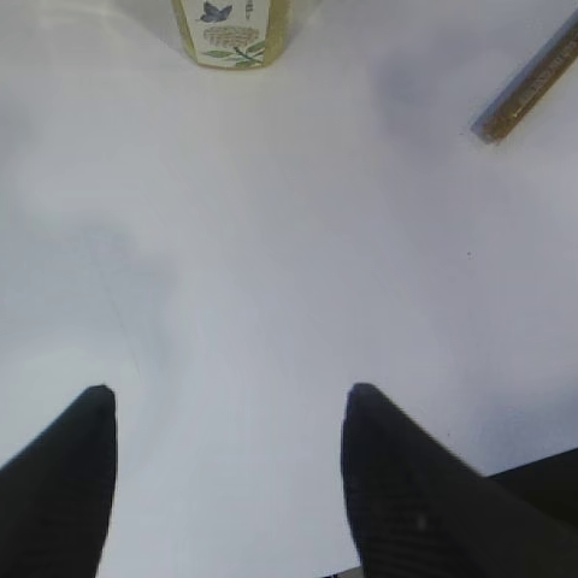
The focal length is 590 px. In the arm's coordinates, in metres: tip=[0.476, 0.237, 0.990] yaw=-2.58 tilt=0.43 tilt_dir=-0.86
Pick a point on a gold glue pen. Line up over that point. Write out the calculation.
Gold glue pen: pixel (520, 99)
Where the gripper would land: (247, 344)
Gap right in the picture ≈ 0.151 m
Gap up in the picture ≈ 0.140 m
Picture right, in the arm's axes = (cos(yaw), sin(yaw)) = (cos(-2.58), sin(-2.58)) = (-0.846, -0.533)
Picture up, in the arm's axes = (-sin(yaw), cos(yaw)) = (0.533, -0.846)
Move = gap right * picture right + gap up * picture up = 0.151 * (-0.846, -0.533) + 0.140 * (0.533, -0.846) = (-0.053, -0.199) m
Target = tip + move = (0.476, 0.237) + (-0.053, -0.199) = (0.423, 0.038) m
Distance to move = sqrt((-0.053)^2 + (-0.199)^2) = 0.206 m
Lined up to begin with (within 0.02 m)? 0.206 >= 0.02, so no
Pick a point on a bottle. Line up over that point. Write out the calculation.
Bottle: pixel (234, 35)
Where the gripper would land: (247, 344)
Gap right in the picture ≈ -0.008 m
Gap up in the picture ≈ 0.161 m
Picture right, in the arm's axes = (cos(yaw), sin(yaw)) = (cos(-2.58), sin(-2.58)) = (-0.846, -0.533)
Picture up, in the arm's axes = (-sin(yaw), cos(yaw)) = (0.533, -0.846)
Move = gap right * picture right + gap up * picture up = -0.008 * (-0.846, -0.533) + 0.161 * (0.533, -0.846) = (0.093, -0.132) m
Target = tip + move = (0.476, 0.237) + (0.093, -0.132) = (0.569, 0.105) m
Distance to move = sqrt(0.093^2 + (-0.132)^2) = 0.161 m
Lined up to begin with (within 0.02 m)? 0.161 >= 0.02, so no
